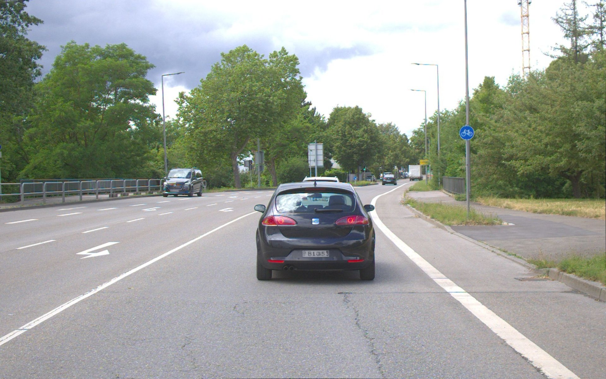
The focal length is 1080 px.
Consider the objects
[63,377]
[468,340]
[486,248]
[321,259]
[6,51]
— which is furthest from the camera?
[6,51]

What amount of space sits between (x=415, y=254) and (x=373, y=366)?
12762 mm

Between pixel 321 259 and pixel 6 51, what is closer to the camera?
pixel 321 259

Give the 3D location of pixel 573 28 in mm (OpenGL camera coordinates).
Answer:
(20090, 11474, -79659)

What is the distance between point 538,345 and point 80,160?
231 feet

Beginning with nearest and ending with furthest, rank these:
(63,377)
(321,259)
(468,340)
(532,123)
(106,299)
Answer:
(63,377), (468,340), (106,299), (321,259), (532,123)

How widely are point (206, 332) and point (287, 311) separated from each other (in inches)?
68.2

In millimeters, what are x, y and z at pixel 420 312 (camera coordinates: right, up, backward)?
(1364, -1430, -12301)

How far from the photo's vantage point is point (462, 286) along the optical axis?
50.1 ft

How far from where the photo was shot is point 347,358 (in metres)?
9.17

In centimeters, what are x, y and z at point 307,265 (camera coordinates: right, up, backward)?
(9, -108, -1462)

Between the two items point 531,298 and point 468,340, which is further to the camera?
point 531,298

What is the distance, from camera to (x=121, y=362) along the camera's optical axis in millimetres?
8901

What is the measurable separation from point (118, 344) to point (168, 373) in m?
1.50

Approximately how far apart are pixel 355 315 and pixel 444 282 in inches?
159

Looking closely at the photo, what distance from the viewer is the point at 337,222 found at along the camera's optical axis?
14.8 meters

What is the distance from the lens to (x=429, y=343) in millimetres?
10057

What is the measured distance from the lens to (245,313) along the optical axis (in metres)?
12.1

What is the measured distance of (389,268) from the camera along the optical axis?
18.3 m

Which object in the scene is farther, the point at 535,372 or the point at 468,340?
the point at 468,340

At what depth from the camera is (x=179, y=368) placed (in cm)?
869

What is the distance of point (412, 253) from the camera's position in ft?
70.5

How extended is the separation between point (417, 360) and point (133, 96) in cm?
7188
